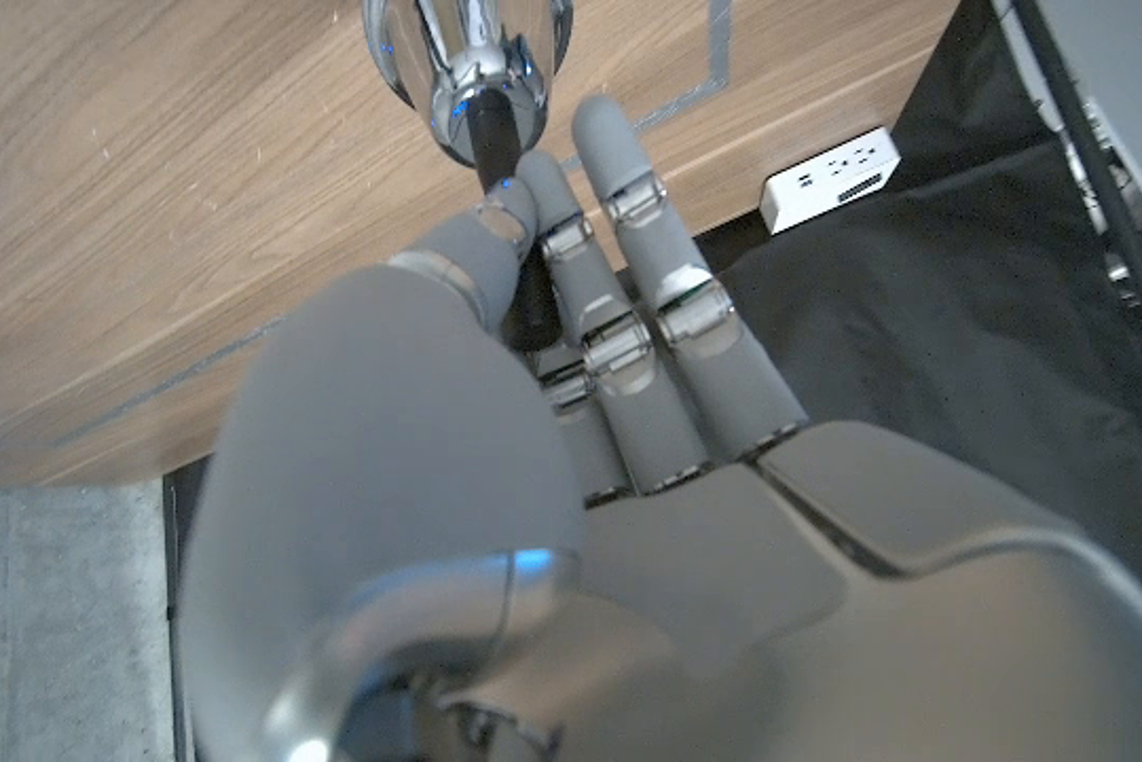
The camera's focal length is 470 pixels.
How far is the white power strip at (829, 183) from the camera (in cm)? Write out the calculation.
Physical span ~ 6.4 cm
Edge pixels: (817, 155), (838, 203)
Apparent span = sqrt((838 - 817)**2 + (203 - 155)**2) = 52 px
Distance = focal length * physical span / apparent span = 470 * 6.4 / 52 = 57.8 cm
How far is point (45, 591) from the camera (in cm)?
84.6
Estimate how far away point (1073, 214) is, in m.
0.536
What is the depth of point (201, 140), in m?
0.349
